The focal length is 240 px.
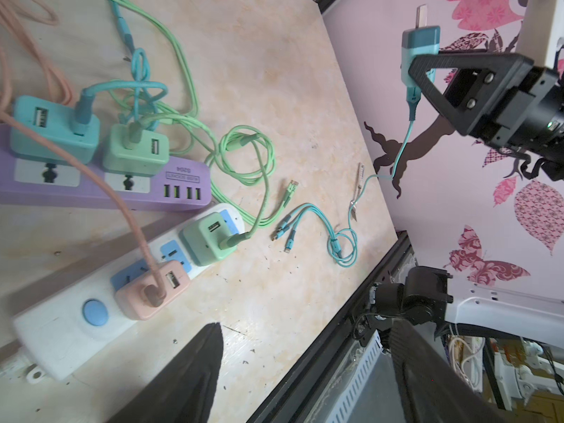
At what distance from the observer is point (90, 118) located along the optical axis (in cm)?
16.5

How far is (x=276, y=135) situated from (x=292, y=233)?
16.8 centimetres

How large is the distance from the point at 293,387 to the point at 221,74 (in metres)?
0.441

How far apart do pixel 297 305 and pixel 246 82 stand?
35.3cm

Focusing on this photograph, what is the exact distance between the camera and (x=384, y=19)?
0.626 meters

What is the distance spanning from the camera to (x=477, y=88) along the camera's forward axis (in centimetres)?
18.9

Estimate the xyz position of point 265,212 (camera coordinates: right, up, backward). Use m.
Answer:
(-0.023, -0.001, -0.370)

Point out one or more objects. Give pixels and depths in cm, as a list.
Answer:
- green cube adapter [208, 238]: 22.3 cm
- pink cube adapter [132, 299]: 17.9 cm

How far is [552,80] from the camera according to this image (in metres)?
0.158

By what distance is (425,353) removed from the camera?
2.79 inches

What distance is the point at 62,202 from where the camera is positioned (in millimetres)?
215

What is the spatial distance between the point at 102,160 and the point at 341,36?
782mm

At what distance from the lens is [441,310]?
14.58 inches

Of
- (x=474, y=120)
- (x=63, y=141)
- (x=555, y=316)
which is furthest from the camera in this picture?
(x=555, y=316)

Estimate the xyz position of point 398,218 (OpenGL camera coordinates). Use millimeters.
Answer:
(381, -19, -737)

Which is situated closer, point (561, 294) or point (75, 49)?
point (75, 49)

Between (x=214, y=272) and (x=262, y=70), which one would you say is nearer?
(x=214, y=272)

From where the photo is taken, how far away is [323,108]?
55.6cm
